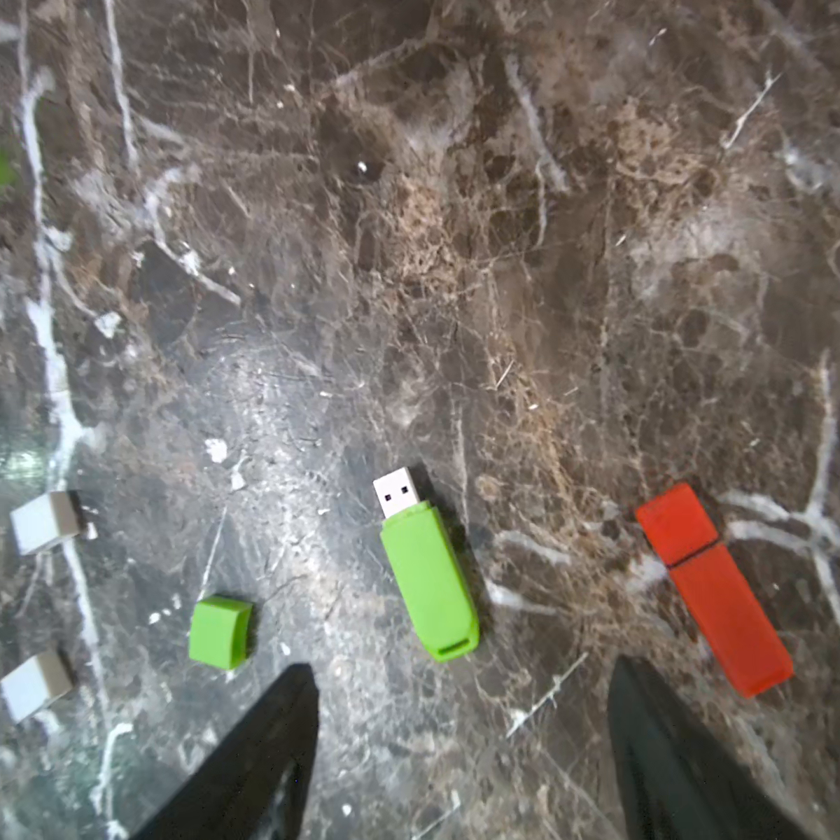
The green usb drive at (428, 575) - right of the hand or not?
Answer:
No
